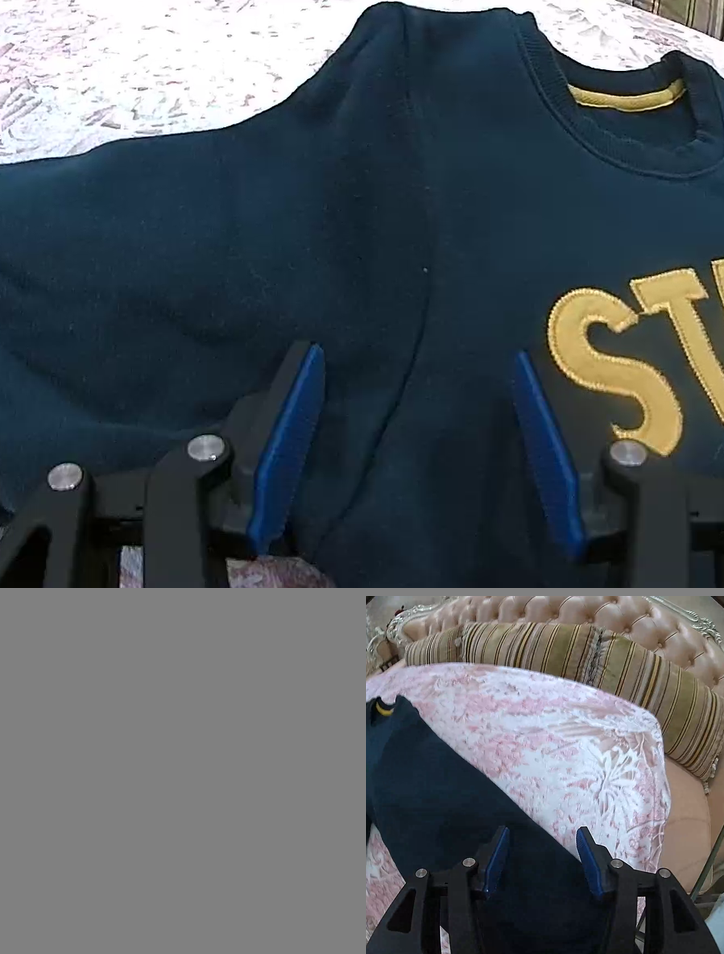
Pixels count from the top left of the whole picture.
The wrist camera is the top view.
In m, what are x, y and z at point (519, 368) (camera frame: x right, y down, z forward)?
(0.035, 0.017, 0.109)

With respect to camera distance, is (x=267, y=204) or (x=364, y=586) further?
(x=267, y=204)

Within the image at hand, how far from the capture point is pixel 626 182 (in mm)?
177

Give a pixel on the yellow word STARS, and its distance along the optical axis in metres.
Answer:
(706, 355), 0.139 metres

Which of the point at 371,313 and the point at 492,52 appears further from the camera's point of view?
the point at 492,52

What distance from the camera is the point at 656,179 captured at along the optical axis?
18.2 centimetres

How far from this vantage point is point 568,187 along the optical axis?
0.17 meters

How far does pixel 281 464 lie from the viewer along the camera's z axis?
86 millimetres

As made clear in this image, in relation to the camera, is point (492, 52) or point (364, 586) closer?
point (364, 586)

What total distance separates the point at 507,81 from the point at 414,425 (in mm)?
142

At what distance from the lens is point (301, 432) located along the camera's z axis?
0.10 meters

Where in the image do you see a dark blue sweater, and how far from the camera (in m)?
[268, 247], 0.139 m

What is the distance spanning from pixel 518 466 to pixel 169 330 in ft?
0.31

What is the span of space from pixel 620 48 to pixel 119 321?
0.35m

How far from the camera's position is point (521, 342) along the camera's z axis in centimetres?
13.4

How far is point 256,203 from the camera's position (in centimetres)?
14.7

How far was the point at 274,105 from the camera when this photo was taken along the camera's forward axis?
0.18 metres

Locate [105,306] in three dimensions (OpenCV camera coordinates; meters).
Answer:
(-0.069, 0.005, 0.121)

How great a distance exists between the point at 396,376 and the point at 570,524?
0.215 ft

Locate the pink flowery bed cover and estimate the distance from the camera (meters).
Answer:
[107,53], 0.200 meters
